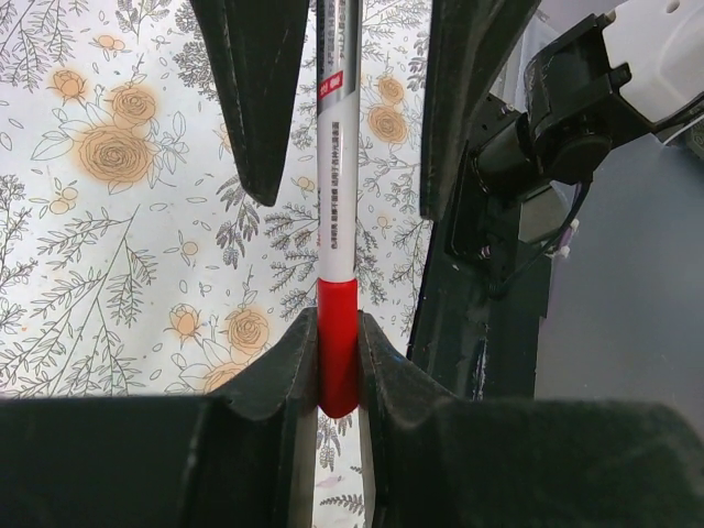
Find the real distance, not the image one, between the point at x=246, y=301 and the marker at x=337, y=220.
1: 18.7 cm
2: 11.4 cm
3: 6.9 cm
4: 30.9 cm
Answer: 1: 18.7 cm
Identify whichever of the point at x=246, y=301 and the marker at x=337, y=220 lies farther from the camera.
1: the marker at x=337, y=220
2: the point at x=246, y=301
Answer: 2: the point at x=246, y=301
Depth of the point at x=227, y=145 from the viewer?
1: 31.0 cm
2: 15.8 cm
Answer: 1: 31.0 cm
